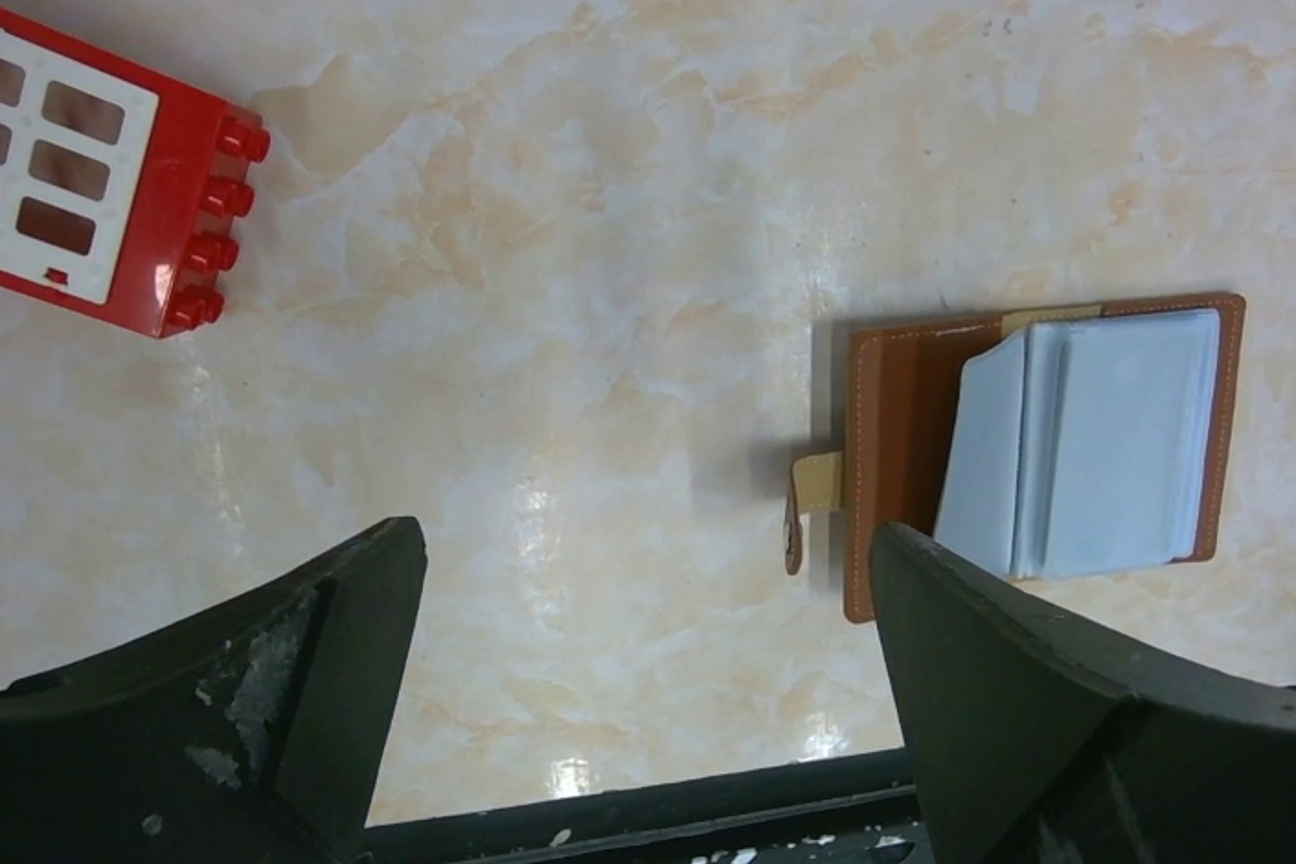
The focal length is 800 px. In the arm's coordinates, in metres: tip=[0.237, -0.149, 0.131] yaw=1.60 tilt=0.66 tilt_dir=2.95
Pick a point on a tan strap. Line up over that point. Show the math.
Tan strap: at (818, 469)
Going straight down, the gripper lands at: (578, 420)
Gap right in the picture ≈ 0.080 m
Gap up in the picture ≈ -0.016 m
Picture right, in the arm's axes = (cos(yaw), sin(yaw)) = (cos(1.60), sin(1.60)) = (-0.029, 1.000)
Picture up, in the arm's axes = (-sin(yaw), cos(yaw)) = (-1.000, -0.029)
Move = gap right * picture right + gap up * picture up = 0.080 * (-0.029, 1.000) + (-0.016) * (-1.000, -0.029) = (0.014, 0.080) m
Goal = tip + move = (0.237, -0.149) + (0.014, 0.080) = (0.251, -0.069) m
Distance to move = sqrt(0.014^2 + 0.080^2) = 0.081 m
Lined up before the move (within 0.02 m)? 0.081 >= 0.02, so no
